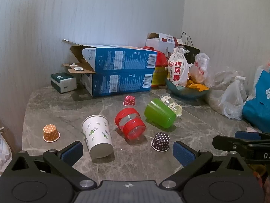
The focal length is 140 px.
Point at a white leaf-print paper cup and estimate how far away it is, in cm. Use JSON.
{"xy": [97, 136], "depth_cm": 28.2}
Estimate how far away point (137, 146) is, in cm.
34.5
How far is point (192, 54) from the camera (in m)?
0.922
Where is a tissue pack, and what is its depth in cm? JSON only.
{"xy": [64, 82], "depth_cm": 56.6}
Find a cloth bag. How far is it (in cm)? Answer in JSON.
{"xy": [178, 69], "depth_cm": 59.9}
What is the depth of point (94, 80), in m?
0.533
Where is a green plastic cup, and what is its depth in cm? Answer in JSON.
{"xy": [159, 115], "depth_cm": 40.8}
